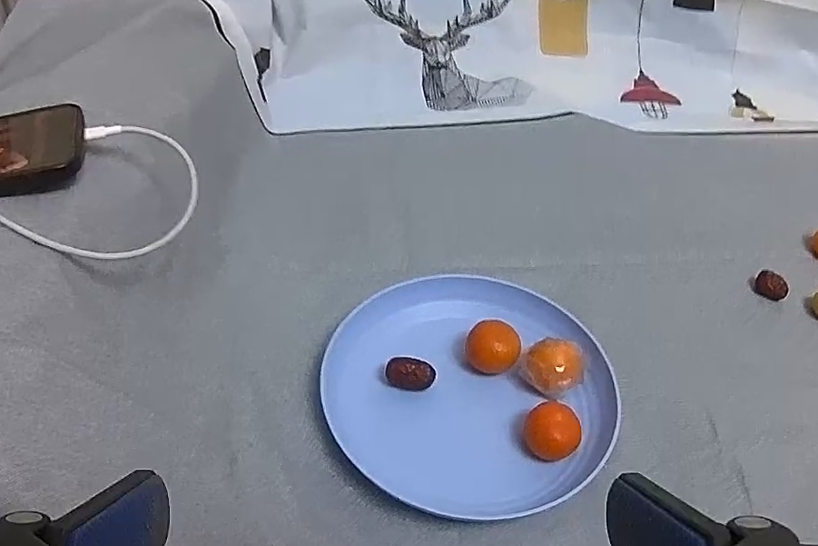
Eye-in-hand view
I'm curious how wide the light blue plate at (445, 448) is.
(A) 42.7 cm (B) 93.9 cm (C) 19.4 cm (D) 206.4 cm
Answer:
C
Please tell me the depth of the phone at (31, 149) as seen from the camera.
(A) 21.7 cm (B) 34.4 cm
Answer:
B
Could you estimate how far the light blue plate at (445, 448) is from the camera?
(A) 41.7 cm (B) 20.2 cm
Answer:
A
